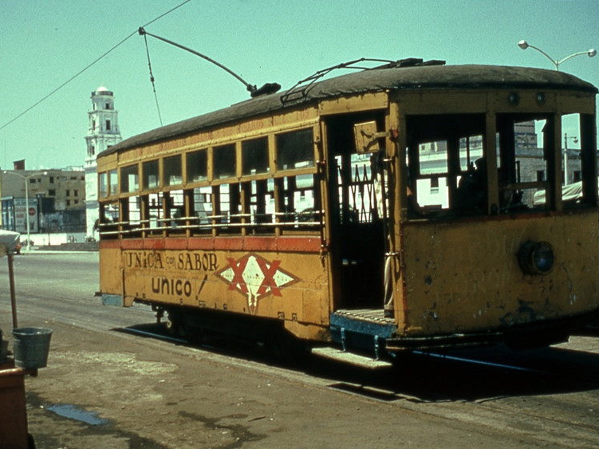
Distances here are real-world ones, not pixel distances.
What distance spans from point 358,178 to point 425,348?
2819 mm

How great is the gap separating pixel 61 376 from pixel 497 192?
18.7 feet

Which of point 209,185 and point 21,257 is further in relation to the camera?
point 21,257

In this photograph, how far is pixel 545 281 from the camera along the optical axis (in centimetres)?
818

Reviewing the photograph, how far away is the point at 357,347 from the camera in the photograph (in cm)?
830

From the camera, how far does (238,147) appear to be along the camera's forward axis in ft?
33.4

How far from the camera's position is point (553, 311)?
821 centimetres

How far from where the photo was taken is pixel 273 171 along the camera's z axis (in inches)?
374

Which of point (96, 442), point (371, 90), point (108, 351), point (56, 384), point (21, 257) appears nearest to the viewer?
point (96, 442)

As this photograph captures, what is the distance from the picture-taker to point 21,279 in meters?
31.9

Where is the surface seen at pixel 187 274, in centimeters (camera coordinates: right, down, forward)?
(-161, 72, 1157)

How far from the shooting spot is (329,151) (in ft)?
28.3

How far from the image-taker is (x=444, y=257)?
780 centimetres

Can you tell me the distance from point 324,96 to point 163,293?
5.06 m

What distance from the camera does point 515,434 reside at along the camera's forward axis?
250 inches

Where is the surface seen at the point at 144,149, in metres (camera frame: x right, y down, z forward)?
(-2.44, -1.18, 12.77)

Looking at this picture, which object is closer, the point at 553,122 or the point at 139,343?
the point at 553,122

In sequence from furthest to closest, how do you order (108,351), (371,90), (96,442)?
1. (108,351)
2. (371,90)
3. (96,442)

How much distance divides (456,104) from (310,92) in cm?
169

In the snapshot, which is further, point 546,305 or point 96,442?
point 546,305

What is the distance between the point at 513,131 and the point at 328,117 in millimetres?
2031

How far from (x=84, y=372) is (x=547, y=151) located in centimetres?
618

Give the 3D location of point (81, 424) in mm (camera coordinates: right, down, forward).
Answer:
(-1998, 1837, 7406)
